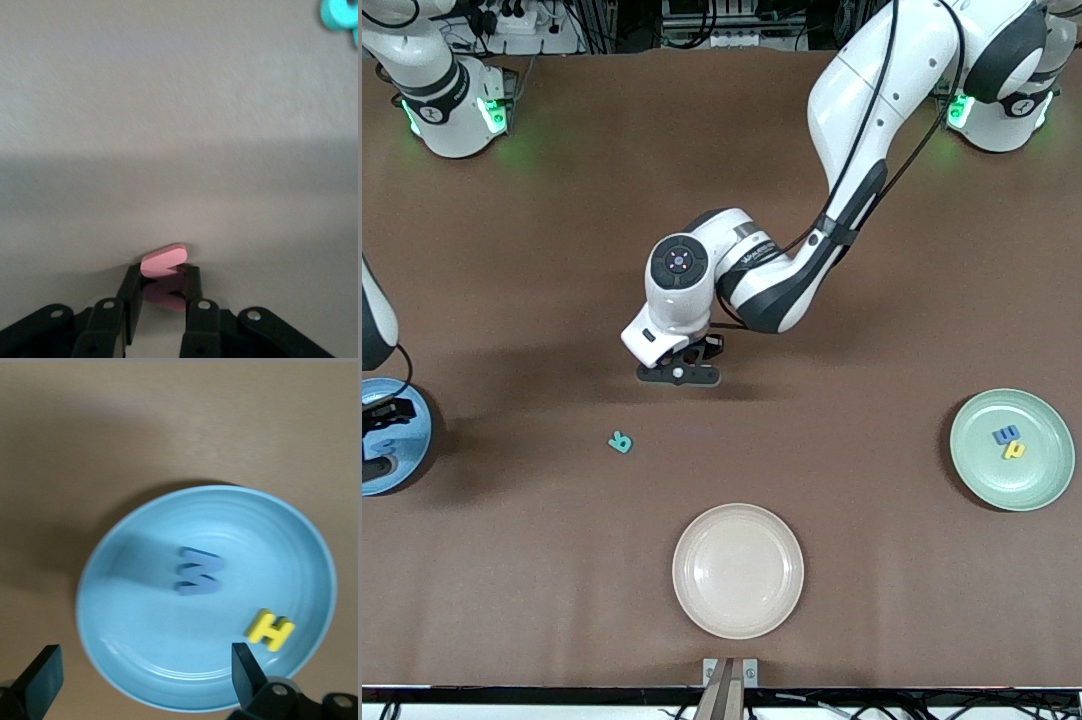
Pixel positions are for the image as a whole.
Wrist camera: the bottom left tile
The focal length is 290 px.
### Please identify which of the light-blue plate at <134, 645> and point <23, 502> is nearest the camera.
point <23, 502>

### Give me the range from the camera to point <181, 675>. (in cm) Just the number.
25.4

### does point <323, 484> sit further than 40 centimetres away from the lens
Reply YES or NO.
NO

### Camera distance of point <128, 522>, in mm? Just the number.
189

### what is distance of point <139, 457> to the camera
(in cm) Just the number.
20.1

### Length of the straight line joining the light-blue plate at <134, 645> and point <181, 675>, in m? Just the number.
0.052

